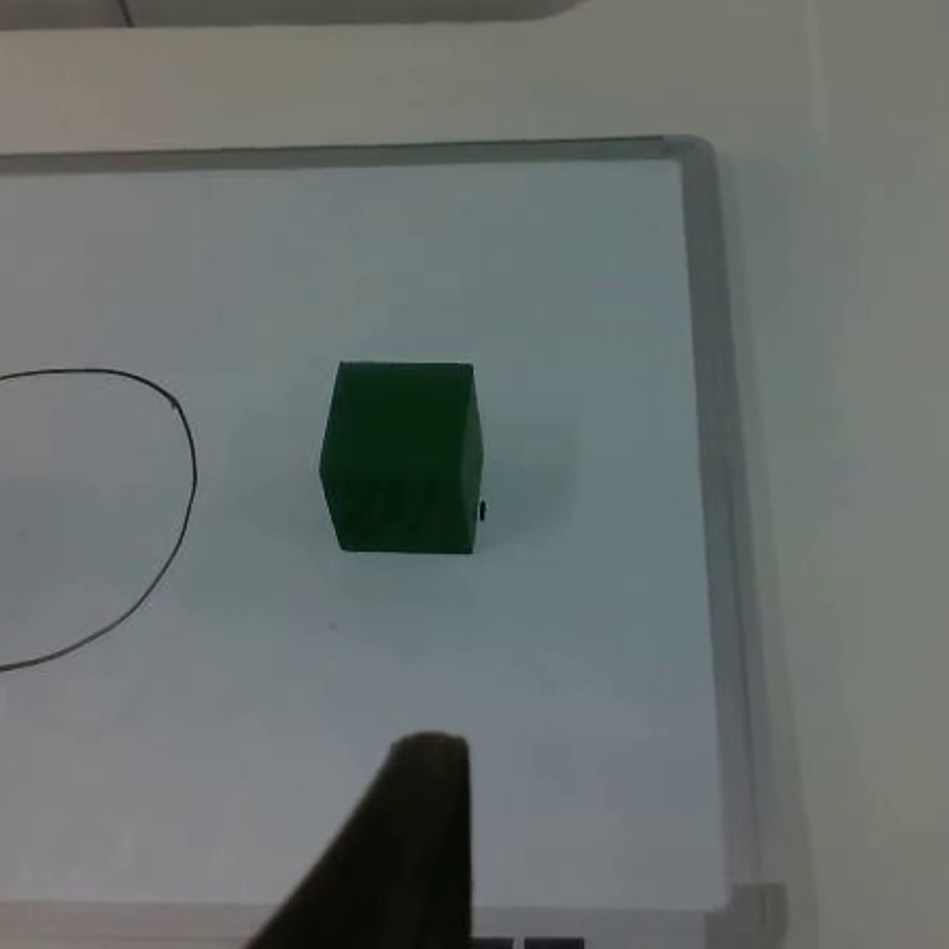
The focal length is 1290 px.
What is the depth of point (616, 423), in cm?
50.2
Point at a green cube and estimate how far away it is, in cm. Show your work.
Position in the image: (402, 459)
Endpoints: (401, 364), (401, 553)
Span in the image = 553 - 364 = 189 px
Actual span ~ 6.8 cm
Distance = focal length * actual span / span in the image = 1290 * 6.8 / 189 = 46.4 cm
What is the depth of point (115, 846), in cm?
40.5
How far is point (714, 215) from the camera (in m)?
0.576
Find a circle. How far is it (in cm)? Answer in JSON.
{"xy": [190, 463], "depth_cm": 50.4}
